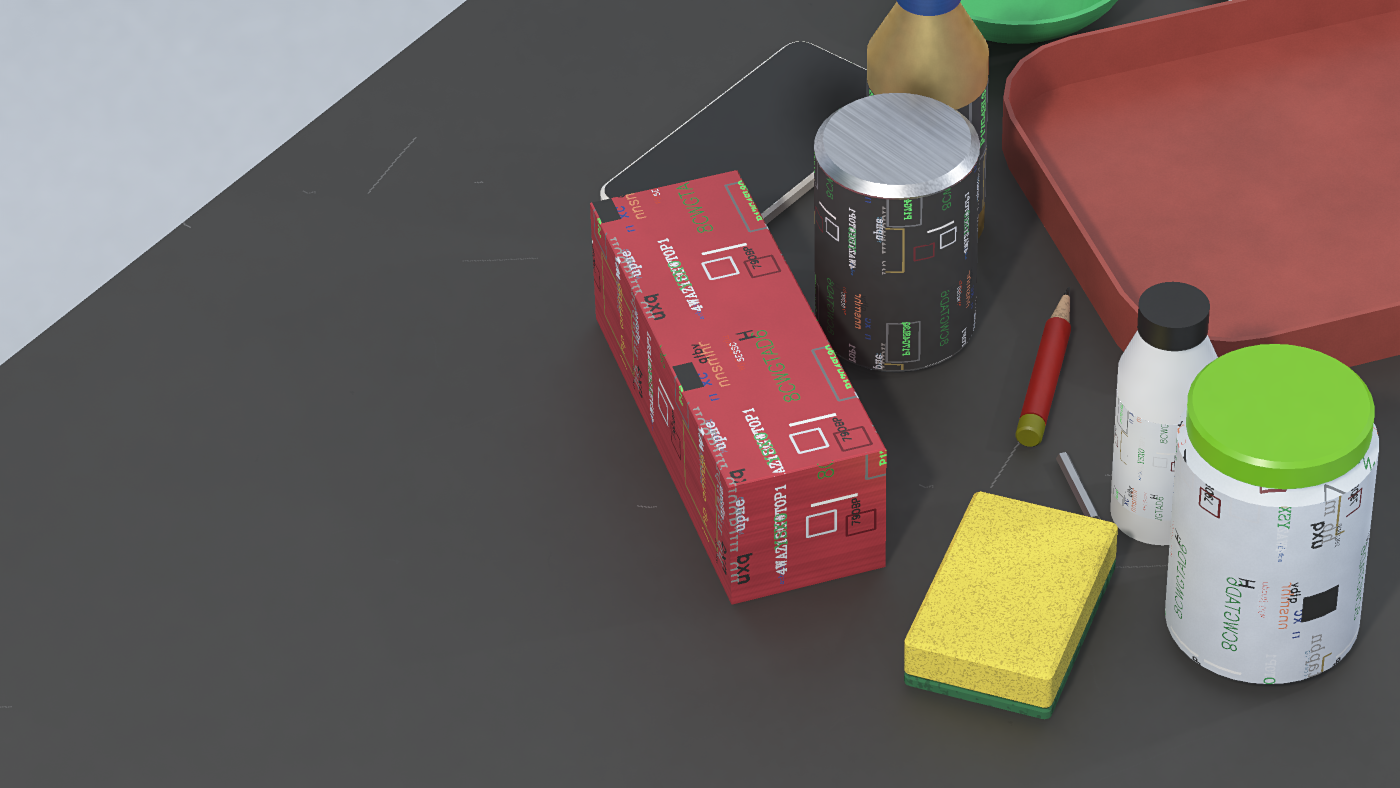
| the sponge at x=1011, y=605 depth | 5.9ft |
| the can at x=896, y=231 depth | 6.2ft |
| Euclidean distance the jar at x=1271, y=514 to the bottle at x=1155, y=405 | 0.3ft |
| the spot at x=1043, y=686 distance from lens | 5.9ft |
| Euclidean distance the can at x=896, y=231 to the spot at x=715, y=242 | 0.3ft |
